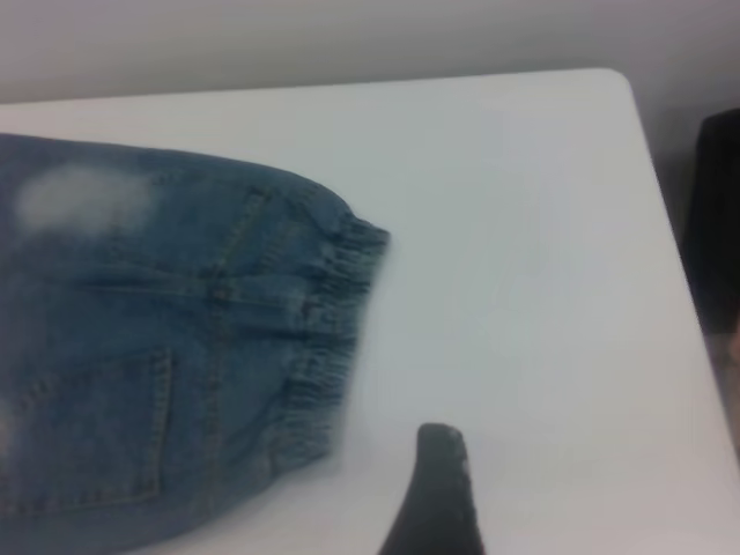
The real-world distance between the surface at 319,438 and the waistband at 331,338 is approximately 8.2 cm.
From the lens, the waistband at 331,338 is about 53.7 cm away.
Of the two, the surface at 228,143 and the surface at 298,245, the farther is the surface at 228,143.
